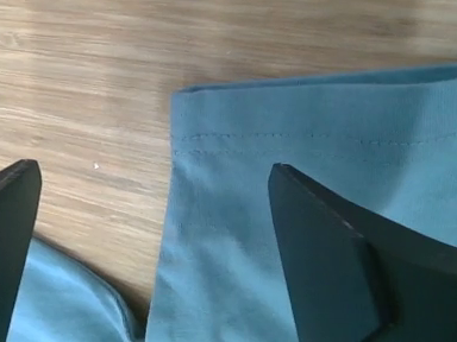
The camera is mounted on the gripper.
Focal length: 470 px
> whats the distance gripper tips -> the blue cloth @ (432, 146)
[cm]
Approximately 8.6 cm.
